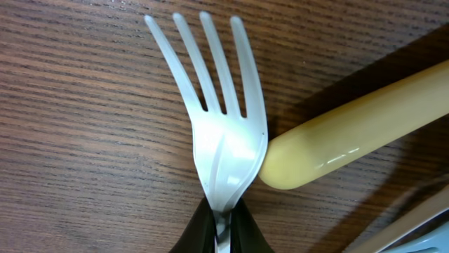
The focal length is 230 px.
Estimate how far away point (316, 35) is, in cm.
7.1
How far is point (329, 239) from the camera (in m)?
0.105
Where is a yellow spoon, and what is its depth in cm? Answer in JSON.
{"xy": [346, 133], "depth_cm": 7.1}
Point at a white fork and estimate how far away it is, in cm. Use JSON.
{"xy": [229, 135], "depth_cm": 8.0}
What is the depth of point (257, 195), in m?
0.095
